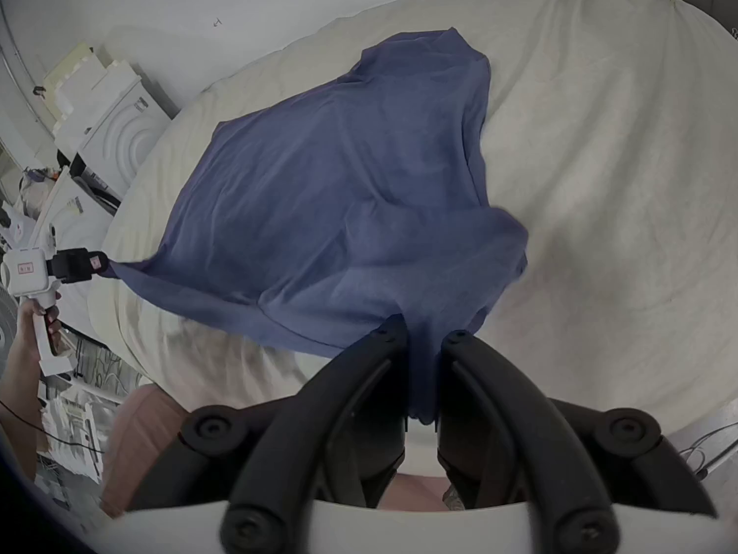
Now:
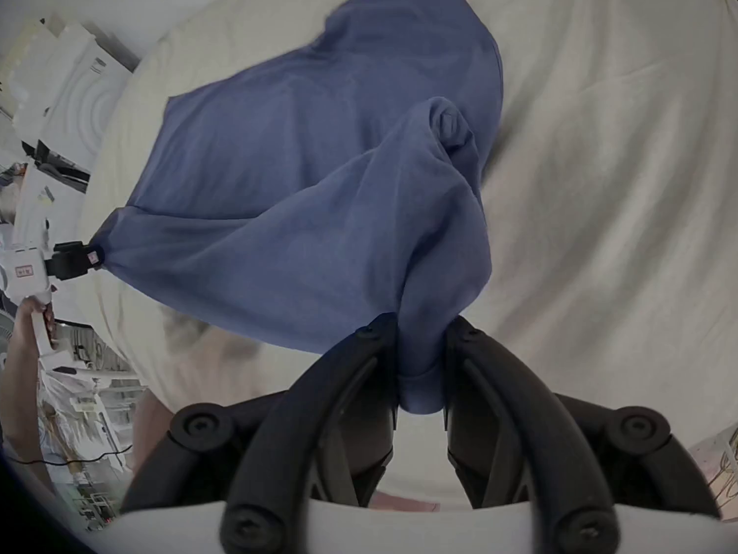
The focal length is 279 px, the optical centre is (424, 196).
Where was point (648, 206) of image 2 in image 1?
[615, 137]
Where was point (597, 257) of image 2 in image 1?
[579, 173]
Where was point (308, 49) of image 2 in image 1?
[349, 74]
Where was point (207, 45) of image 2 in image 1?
[254, 87]
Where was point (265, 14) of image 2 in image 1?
[307, 62]
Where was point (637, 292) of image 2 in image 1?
[623, 195]
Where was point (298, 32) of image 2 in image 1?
[337, 70]
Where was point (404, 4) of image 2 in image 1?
[420, 42]
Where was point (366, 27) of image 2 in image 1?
[392, 58]
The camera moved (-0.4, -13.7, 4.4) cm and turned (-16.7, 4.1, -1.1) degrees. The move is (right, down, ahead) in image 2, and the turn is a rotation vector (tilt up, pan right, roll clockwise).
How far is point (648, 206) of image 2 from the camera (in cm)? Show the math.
In image 1: (615, 137)
Lens distortion: too large to triangulate
Estimated depth ~ 18.8 cm
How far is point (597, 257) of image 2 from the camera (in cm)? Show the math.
In image 1: (579, 173)
Lens distortion: too large to triangulate
Estimated depth ~ 19.0 cm
